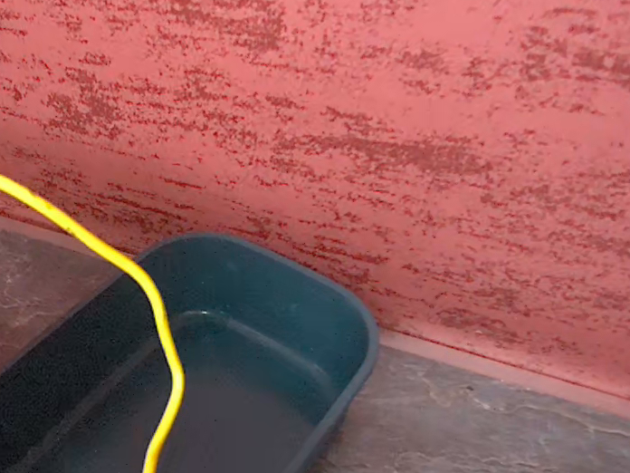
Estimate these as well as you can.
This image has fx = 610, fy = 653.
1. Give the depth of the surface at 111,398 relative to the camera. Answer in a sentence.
I'd estimate 37.8 cm.
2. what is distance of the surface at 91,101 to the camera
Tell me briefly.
Roughly 44.5 cm.
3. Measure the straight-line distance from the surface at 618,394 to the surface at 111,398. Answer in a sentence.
They're about 32.7 cm apart.
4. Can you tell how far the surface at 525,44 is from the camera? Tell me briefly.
Close to 35.4 cm.
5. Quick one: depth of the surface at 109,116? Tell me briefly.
About 44.9 cm from the camera.
